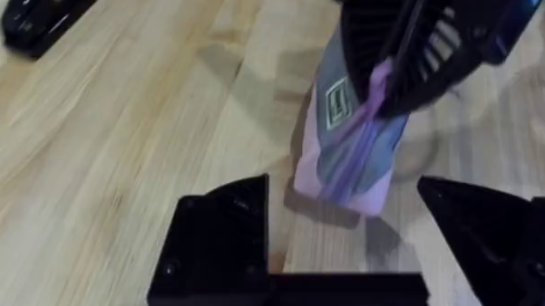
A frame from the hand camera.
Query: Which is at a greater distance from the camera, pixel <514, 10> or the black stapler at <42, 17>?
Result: black stapler at <42, 17>
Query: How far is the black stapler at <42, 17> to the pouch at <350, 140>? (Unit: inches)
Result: 13.2
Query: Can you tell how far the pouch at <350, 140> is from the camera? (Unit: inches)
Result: 8.1
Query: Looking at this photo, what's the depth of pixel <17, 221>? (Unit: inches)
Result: 10.4
